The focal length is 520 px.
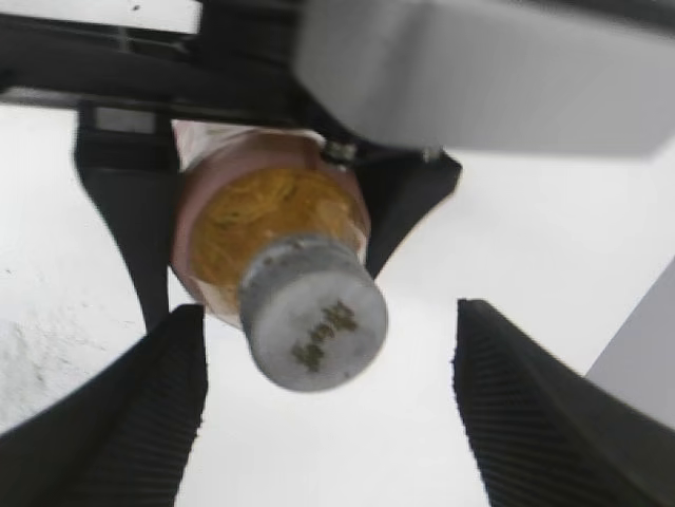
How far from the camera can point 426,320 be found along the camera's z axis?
15.81 inches

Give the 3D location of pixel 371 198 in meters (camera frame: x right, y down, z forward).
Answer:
(0.011, -0.013, 0.185)

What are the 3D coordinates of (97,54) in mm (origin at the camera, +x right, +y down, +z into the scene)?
(-53, -39, 113)

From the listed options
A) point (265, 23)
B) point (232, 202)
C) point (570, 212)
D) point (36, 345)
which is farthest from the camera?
point (570, 212)

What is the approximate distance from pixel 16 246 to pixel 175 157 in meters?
0.214

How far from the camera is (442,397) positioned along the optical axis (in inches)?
17.31

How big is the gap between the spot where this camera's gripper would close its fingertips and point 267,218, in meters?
0.038

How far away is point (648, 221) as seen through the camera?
0.423 m

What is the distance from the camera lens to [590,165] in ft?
1.258

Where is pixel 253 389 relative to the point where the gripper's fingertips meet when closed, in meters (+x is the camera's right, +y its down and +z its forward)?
(-0.062, 0.088, 0.258)

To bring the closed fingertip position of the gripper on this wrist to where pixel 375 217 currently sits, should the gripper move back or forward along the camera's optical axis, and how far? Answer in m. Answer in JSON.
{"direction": "forward", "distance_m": 0.061}

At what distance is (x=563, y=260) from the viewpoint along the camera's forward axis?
1.361 ft

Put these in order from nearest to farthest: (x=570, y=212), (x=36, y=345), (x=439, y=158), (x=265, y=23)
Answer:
1. (x=265, y=23)
2. (x=439, y=158)
3. (x=36, y=345)
4. (x=570, y=212)

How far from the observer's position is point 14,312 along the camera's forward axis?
304mm

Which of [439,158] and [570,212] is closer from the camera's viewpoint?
[439,158]

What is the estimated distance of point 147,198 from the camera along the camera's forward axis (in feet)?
0.420

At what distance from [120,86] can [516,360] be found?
0.338 feet

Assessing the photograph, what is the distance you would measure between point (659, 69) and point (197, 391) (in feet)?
0.335

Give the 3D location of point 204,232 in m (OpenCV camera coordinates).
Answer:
(-0.036, 0.000, 0.138)

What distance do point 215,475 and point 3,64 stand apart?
0.366 m

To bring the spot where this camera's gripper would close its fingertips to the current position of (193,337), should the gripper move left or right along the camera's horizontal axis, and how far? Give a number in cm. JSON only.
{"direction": "left", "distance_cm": 2.9}

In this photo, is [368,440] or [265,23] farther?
[368,440]

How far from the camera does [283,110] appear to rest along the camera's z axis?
13.4 cm

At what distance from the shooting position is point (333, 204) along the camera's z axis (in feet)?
0.477

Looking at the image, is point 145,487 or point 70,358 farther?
point 70,358

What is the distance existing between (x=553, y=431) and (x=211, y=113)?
4.15 inches
